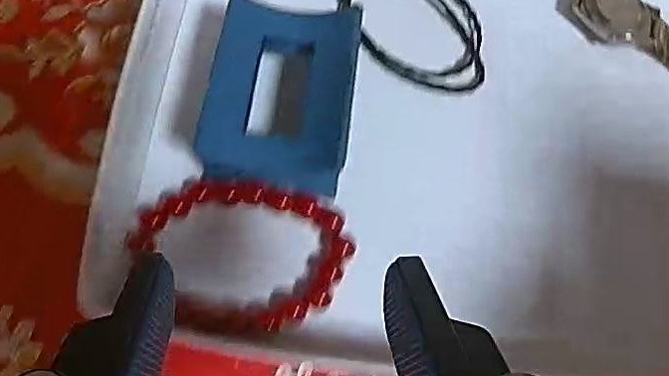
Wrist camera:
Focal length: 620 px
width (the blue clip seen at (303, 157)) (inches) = 2
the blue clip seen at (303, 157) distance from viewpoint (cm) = 19
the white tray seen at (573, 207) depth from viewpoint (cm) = 22
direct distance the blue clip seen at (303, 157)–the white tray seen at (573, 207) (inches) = 4
